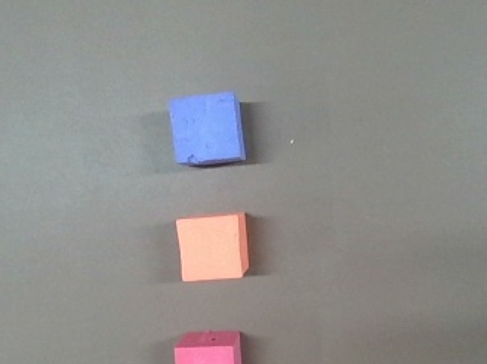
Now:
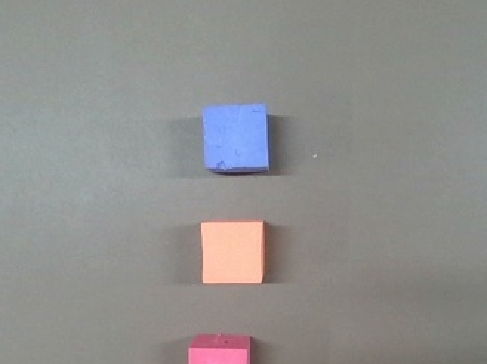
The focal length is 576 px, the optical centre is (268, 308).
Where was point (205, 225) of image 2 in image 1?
[180, 222]
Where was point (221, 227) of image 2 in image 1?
[197, 222]
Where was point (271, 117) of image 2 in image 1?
[244, 104]
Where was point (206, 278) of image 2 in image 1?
[186, 276]
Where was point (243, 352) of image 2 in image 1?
[230, 349]
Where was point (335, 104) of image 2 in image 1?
[309, 85]
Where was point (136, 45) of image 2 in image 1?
[100, 40]
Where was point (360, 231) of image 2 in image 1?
[344, 216]
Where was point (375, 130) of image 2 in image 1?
[353, 110]
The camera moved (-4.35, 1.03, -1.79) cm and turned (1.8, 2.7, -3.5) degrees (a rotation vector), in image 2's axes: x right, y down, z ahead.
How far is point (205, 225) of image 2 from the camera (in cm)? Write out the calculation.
Match in image 1: (180, 222)
Lens distortion: small
Without the rotation = (180, 222) rotated by (-1.8, -2.7, 3.5) degrees = (157, 234)
Parallax in x = 157 - 205 = -48 px
Pixels from centre = 157 - 268 = -111 px
Depth = (focal length × move right - pixels from centre × move ahead) / parallax = (576 × (-4.35) - (-111) × (-1.79)) / (-48) = (-2505.6 - 198.69) / (-48) = -2704.29 / (-48) = 56.3 cm
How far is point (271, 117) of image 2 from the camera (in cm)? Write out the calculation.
Match in image 1: (244, 104)
Lens distortion: small
Without the rotation = (244, 104) rotated by (-1.8, -2.7, 3.5) degrees = (229, 122)
Parallax in x = 229 - 271 = -42 px
Pixels from centre = 229 - 268 = -39 px
Depth = (focal length × move right - pixels from centre × move ahead) / parallax = (576 × (-4.35) - (-39) × (-1.79)) / (-42) = (-2505.6 - 69.81) / (-42) = -2575.41 / (-42) = 61.3 cm
